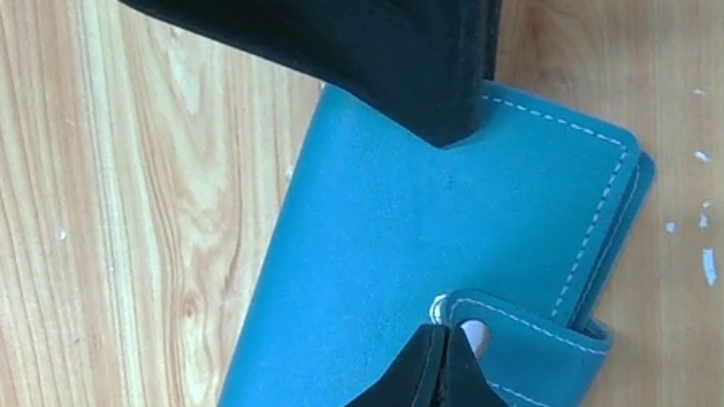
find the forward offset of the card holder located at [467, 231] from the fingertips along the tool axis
about 0.9 inches
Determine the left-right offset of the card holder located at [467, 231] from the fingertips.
0.2 inches right
